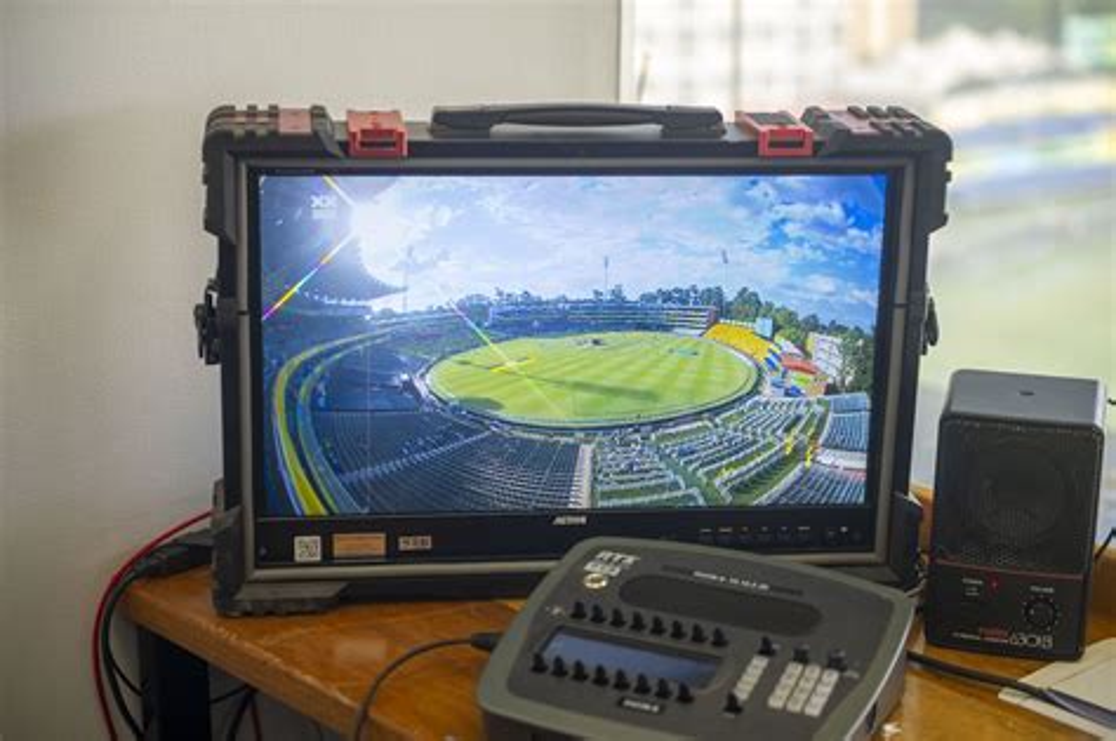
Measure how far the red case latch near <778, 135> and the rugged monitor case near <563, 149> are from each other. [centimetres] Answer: 16.0 centimetres
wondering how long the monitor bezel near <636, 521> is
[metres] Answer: 0.509 metres
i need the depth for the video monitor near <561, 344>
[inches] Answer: 67.7 inches
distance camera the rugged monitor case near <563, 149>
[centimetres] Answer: 169.4 centimetres
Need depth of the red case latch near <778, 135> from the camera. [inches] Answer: 66.8 inches
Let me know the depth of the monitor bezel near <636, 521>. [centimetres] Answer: 175.6 centimetres
